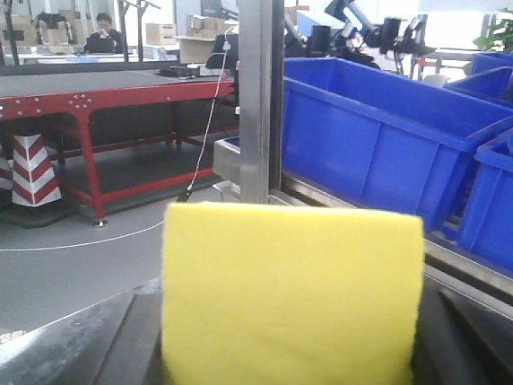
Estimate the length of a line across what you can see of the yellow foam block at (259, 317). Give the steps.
True span ≈ 5.1 cm
Edges: (164, 316), (414, 320)
Span in the image = √((414 − 164)² + (320 − 316)²) = 250 px
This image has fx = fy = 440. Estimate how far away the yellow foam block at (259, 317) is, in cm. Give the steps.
Depth = focal length × true span ÷ span in the image = 440 × 5.1 ÷ 250 = 9.0 cm
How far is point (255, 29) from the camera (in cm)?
70.0
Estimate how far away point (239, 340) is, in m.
0.091
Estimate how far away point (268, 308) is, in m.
0.090
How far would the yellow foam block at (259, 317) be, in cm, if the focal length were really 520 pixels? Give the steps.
Depth = focal length × true span ÷ span in the image = 520 × 5.1 ÷ 250 = 10.6 cm
